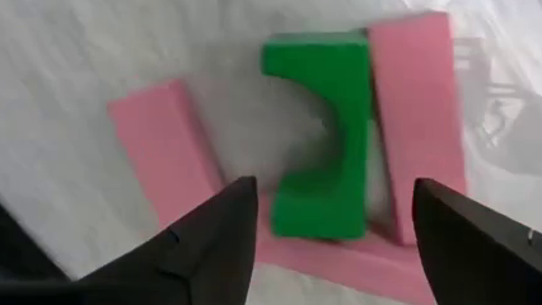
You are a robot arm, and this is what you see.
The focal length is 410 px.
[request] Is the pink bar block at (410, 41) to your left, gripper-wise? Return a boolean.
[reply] false
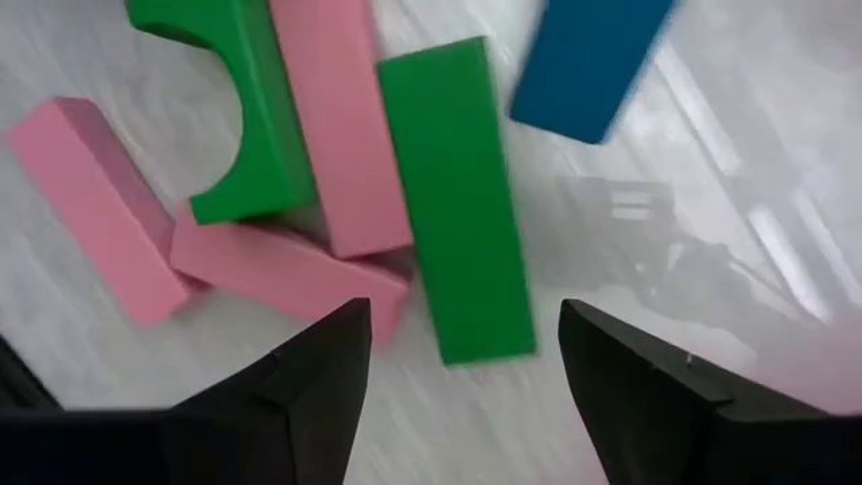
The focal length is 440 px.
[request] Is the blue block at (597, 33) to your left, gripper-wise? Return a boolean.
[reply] false
